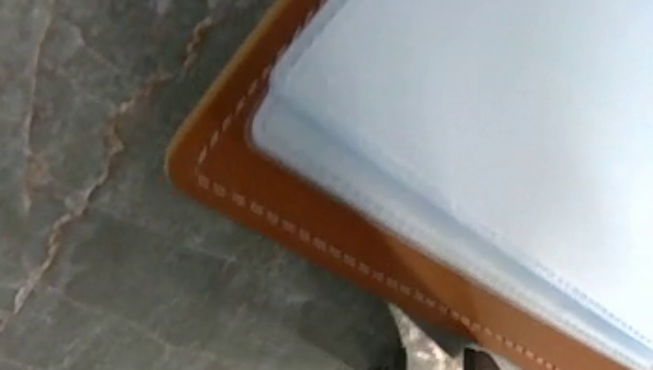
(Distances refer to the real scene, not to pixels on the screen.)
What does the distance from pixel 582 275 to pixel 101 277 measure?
0.249 ft

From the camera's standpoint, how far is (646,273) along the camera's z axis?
0.13 m

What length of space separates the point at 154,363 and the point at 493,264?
0.06 metres

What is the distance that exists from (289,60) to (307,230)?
0.03 m

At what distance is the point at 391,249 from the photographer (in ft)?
0.41

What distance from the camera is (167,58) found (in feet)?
0.37

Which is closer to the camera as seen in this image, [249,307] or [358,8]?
[358,8]

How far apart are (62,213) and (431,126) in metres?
0.05

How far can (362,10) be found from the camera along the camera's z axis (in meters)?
0.10

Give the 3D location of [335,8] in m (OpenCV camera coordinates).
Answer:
(0.002, -0.022, 0.104)

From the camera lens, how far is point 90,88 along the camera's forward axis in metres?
0.11

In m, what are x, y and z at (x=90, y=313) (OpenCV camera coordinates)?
(-0.036, 0.021, 0.133)

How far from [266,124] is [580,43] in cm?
4.3

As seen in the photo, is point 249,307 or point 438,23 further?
point 249,307

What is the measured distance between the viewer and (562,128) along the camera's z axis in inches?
4.50

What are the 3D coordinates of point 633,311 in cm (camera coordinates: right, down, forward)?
(5.3, 2.2, 13.4)

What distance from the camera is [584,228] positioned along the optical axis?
124mm

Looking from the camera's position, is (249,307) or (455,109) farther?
(249,307)

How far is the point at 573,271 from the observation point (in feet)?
0.42

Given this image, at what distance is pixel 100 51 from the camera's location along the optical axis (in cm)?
11.1

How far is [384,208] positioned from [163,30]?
0.123 feet
